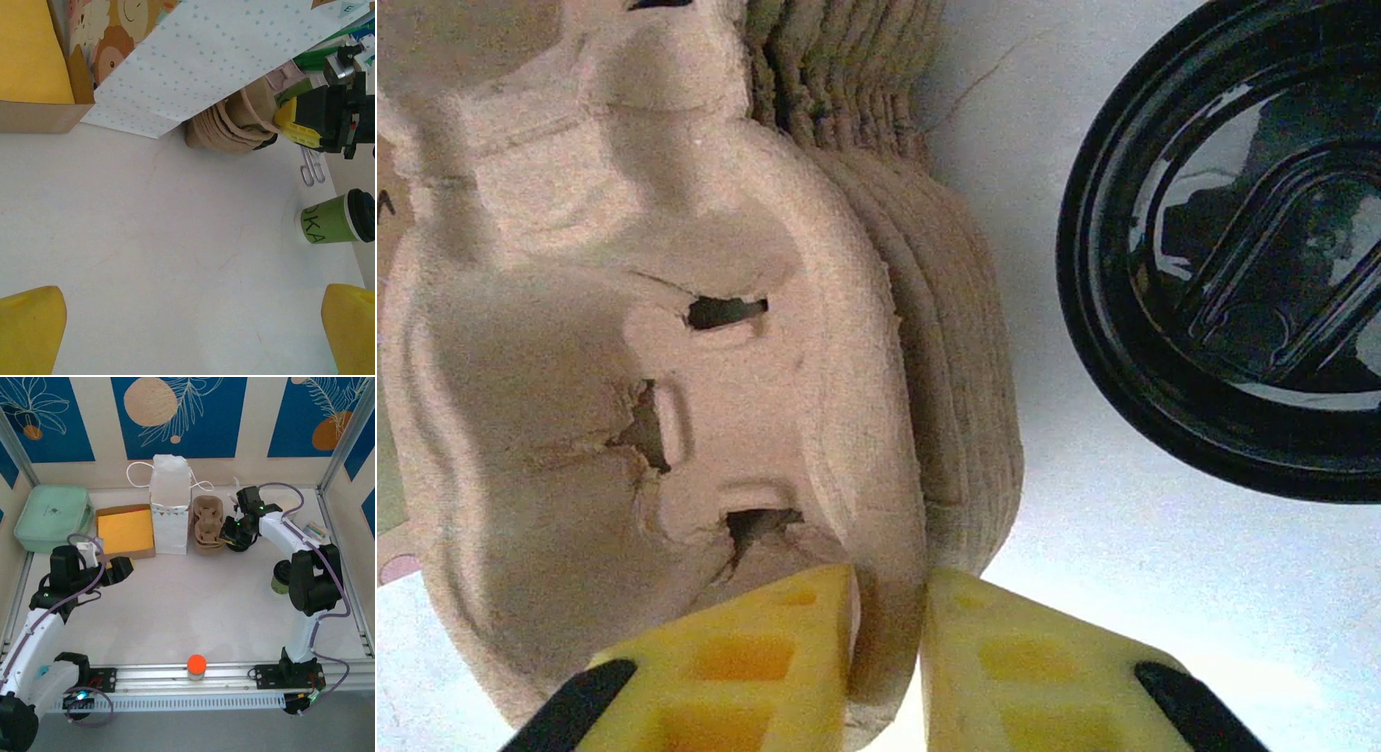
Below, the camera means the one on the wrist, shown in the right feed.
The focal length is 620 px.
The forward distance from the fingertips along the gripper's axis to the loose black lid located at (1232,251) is 5.2 centimeters.
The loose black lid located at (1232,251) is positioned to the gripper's right.
